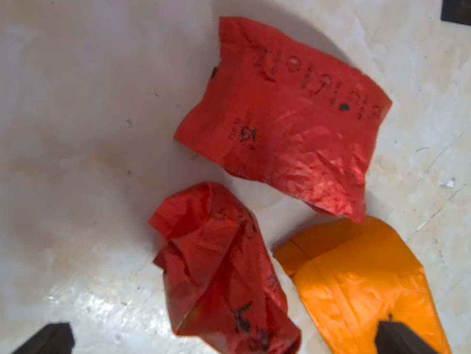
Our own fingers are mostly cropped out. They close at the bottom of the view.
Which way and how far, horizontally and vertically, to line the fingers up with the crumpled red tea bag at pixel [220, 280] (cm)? right 0.0 and up 0.5
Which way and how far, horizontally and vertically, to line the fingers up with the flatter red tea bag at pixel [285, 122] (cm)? right 2.5 and up 4.2
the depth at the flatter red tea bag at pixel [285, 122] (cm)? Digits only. 12.5
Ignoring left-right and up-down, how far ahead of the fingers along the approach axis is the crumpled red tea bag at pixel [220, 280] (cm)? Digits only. 1.7
